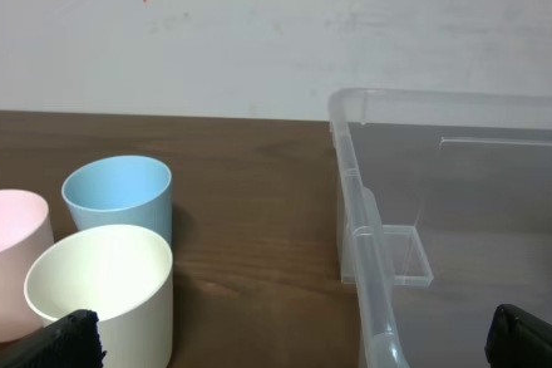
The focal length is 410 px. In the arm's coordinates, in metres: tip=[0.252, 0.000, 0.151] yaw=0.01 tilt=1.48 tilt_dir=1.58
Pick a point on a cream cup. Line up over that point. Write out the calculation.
Cream cup: at (102, 292)
Where the gripper would land: below the picture
Offset right in the picture: about -0.115 m
Offset up in the picture: about 0.127 m
Picture right, in the arm's axes = (cos(yaw), sin(yaw)) = (cos(0.01), sin(0.01)) = (1.000, 0.010)
Picture up, in the arm's axes = (-sin(yaw), cos(yaw)) = (-0.010, 1.000)
Move = offset right * picture right + offset up * picture up = -0.115 * (1.000, 0.010) + 0.127 * (-0.010, 1.000) = (-0.116, 0.126) m
New position = tip + move = (0.252, 0.000) + (-0.116, 0.126) = (0.136, 0.126) m
Length of the move = sqrt((-0.116)^2 + 0.126^2) = 0.171 m
Lined up before moving (within 0.02 m)? 0.171 >= 0.02, so no
